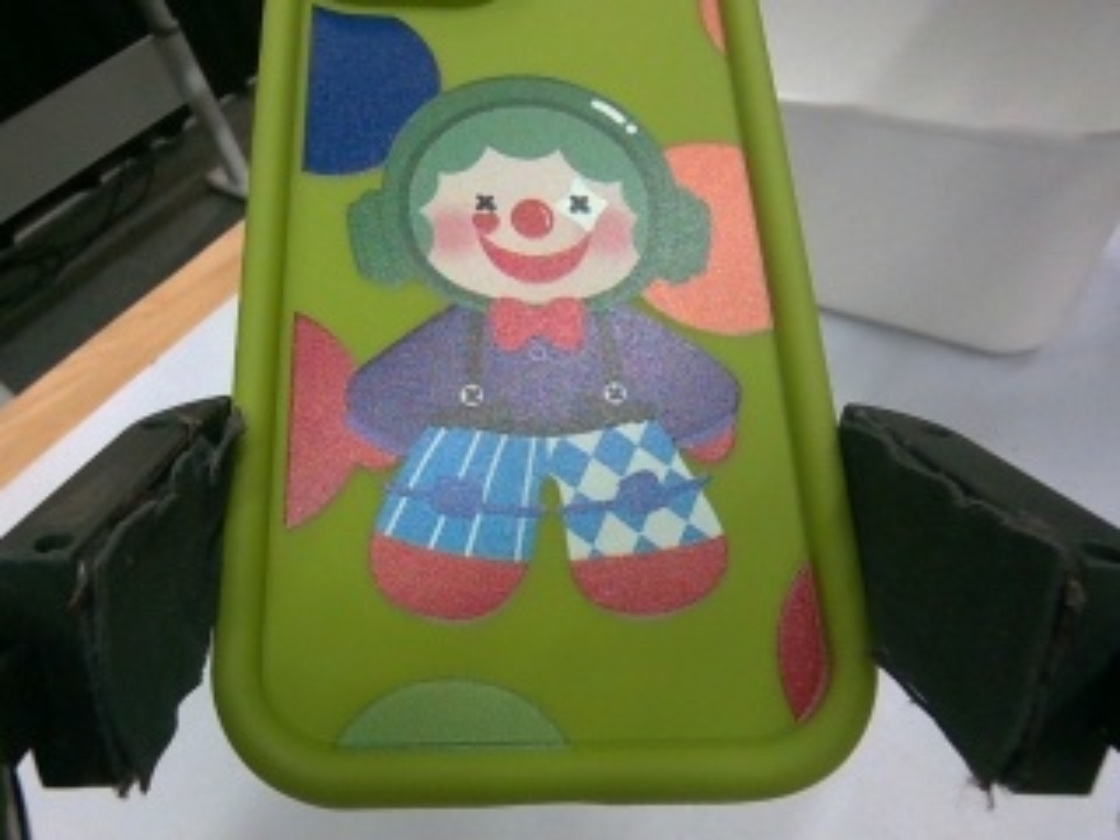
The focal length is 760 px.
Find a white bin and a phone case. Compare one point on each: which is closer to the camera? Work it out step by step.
White bin: pixel (1020, 78), depth ≈ 28.5 cm
Phone case: pixel (540, 610), depth ≈ 8.2 cm
Comparison: 8.2 < 28.5
Answer: phone case
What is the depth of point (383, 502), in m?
0.084
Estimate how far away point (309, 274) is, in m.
0.093
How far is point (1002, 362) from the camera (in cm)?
27.9
